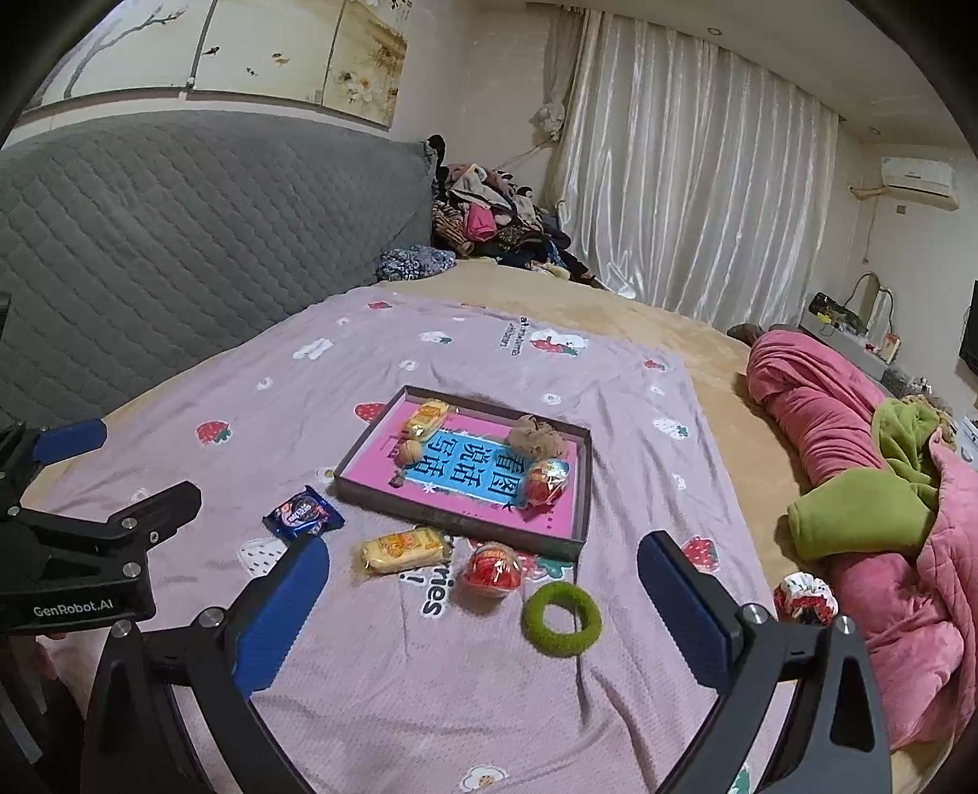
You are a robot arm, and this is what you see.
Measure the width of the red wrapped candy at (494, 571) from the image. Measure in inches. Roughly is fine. 2 in
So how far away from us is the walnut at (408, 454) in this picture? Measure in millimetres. 482 mm
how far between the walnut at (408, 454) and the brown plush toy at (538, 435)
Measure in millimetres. 173 mm
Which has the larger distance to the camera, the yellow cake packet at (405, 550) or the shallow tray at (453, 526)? the shallow tray
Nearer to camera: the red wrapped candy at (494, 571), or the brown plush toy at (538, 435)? the red wrapped candy
